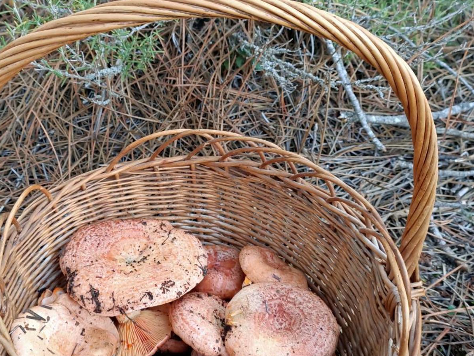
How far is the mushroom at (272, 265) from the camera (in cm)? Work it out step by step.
Edge pixels: (241, 268), (305, 275)
True size ~ 6.0 cm
Apparent size = sqrt((305 - 241)**2 + (275 - 268)**2) = 64 px
Focal length ~ 590 px
Depth = focal length * true size / apparent size = 590 * 6.0 / 64 = 55.3 cm
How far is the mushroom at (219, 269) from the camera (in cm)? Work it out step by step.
Edge pixels: (232, 247), (220, 298)
True size ~ 5.0 cm
Apparent size = sqrt((232 - 220)**2 + (298 - 247)**2) = 52 px
Depth = focal length * true size / apparent size = 590 * 5.0 / 52 = 56.7 cm
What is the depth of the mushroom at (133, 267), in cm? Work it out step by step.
Edge pixels: (66, 288), (207, 255)
True size ~ 12.7 cm
Apparent size = sqrt((207 - 66)**2 + (288 - 255)**2) = 145 px
Depth = focal length * true size / apparent size = 590 * 12.7 / 145 = 51.7 cm
